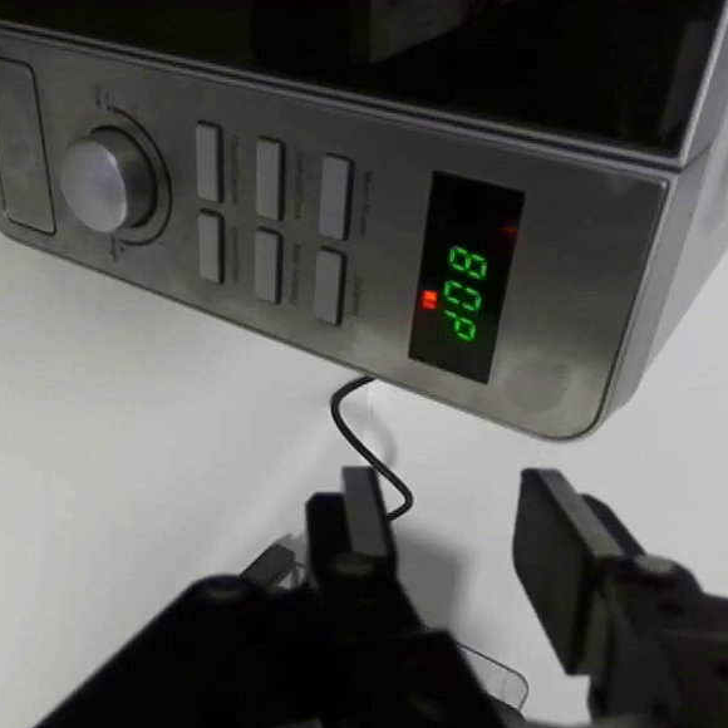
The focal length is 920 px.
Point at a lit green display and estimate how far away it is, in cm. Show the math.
Position in the image: (466, 278)
Edge pixels: (421, 269), (506, 286)
Size in the image = √((506 − 421)² + (286 − 269)²) = 87 px
Actual size ≈ 2.3 cm
Depth = focal length × actual size ÷ size in the image = 920 × 2.3 ÷ 87 = 24.3 cm
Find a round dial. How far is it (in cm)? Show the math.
Position in the image: (108, 178)
Edge pixels: (86, 136), (130, 229)
Size in the image = √((130 − 86)² + (229 − 136)²) = 103 px
Actual size ≈ 3.0 cm
Depth = focal length × actual size ÷ size in the image = 920 × 3.0 ÷ 103 = 26.8 cm
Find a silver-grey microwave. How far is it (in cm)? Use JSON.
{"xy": [572, 283], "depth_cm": 21.3}
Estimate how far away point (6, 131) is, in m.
0.308
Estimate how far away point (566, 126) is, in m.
0.199
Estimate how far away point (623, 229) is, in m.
0.200
